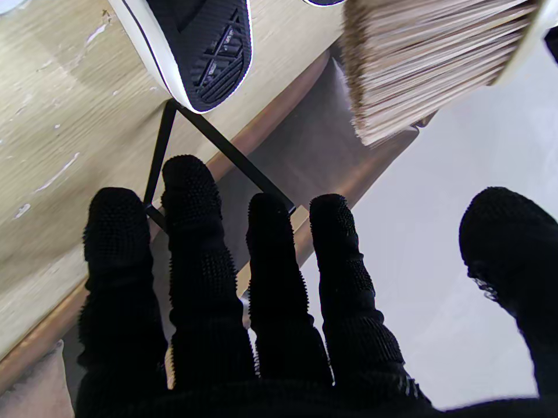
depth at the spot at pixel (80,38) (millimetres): 172
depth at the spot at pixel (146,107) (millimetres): 269
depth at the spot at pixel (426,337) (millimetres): 495
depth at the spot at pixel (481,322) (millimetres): 497
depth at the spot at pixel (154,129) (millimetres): 305
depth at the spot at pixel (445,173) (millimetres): 533
